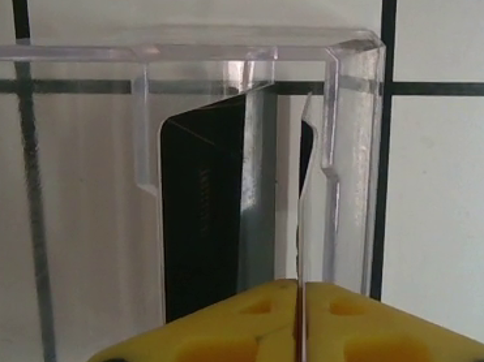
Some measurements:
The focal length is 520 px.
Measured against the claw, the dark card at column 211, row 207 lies left.
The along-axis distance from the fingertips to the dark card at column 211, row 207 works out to 1.7 cm.
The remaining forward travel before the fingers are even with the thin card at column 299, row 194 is 5.2 cm.
